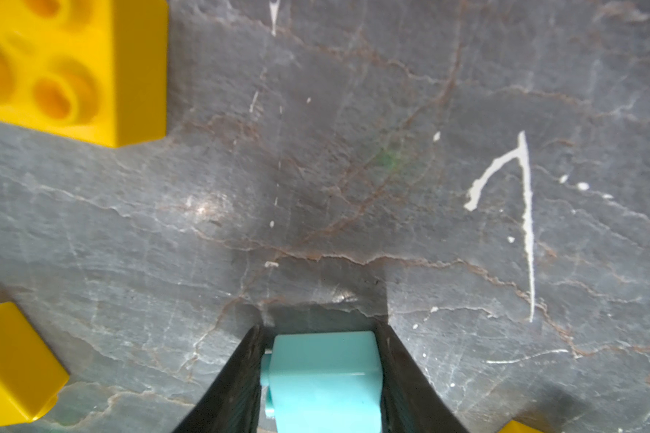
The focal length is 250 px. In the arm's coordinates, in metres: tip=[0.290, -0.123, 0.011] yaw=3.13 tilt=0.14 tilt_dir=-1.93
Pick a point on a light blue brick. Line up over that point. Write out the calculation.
Light blue brick: pixel (322, 378)
Going straight down, the gripper lands at: (320, 343)
Error right in the image ≈ 0.000 m
Error up in the image ≈ 0.002 m
Image right, in the arm's axes = (cos(yaw), sin(yaw)) = (cos(3.13), sin(3.13)) = (-1.000, 0.012)
Image up, in the arm's axes = (-sin(yaw), cos(yaw)) = (-0.012, -1.000)
Move = error right × image right + error up × image up = 0.000 × (-1.000, 0.012) + 0.002 × (-0.012, -1.000) = (0.000, -0.002) m
New position = tip + move = (0.290, -0.123) + (0.000, -0.002) = (0.290, -0.125) m
Length of the move = √(0.000² + (-0.002)²) = 0.002 m
Lined up before the move (within 0.02 m)? 0.002 < 0.02, so yes
